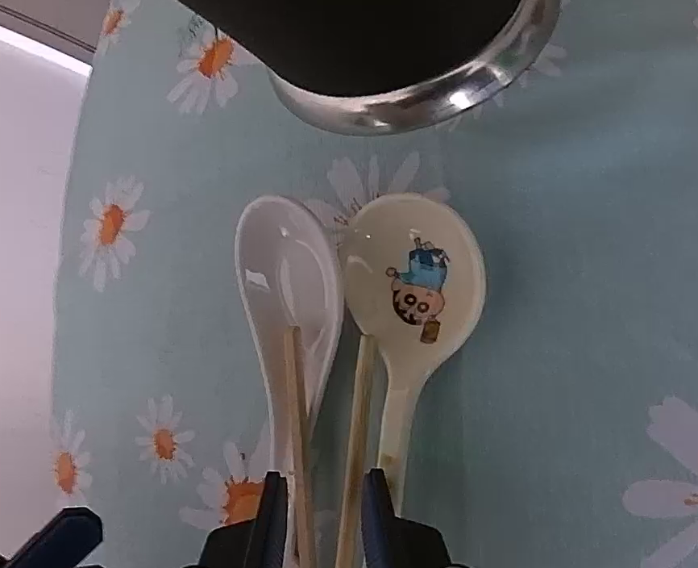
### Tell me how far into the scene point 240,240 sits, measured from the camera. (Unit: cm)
14.5 cm

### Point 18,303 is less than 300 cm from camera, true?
yep

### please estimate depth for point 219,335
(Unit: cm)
18.0 cm

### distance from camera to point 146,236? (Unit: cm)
21.4 cm

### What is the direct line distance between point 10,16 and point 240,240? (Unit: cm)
158.5 cm

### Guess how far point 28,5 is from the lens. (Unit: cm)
107.4 cm

